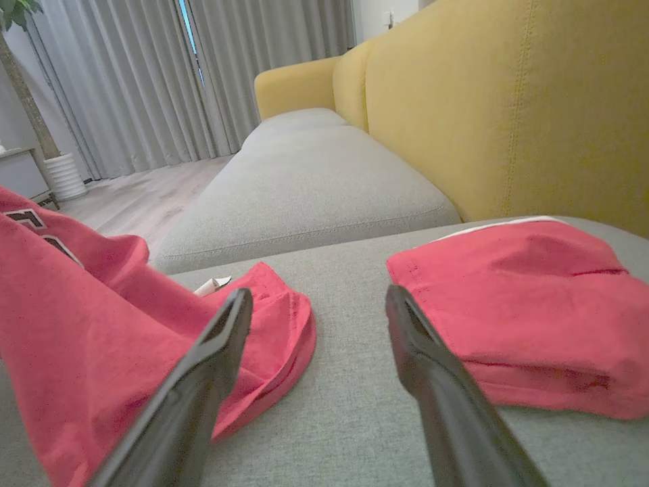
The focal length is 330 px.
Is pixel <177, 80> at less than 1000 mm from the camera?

No.

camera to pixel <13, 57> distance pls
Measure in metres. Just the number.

2.498

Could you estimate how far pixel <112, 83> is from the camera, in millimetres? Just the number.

3170

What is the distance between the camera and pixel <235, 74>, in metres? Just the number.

3.236

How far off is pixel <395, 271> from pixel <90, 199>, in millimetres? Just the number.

3163

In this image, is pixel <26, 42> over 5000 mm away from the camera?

No.

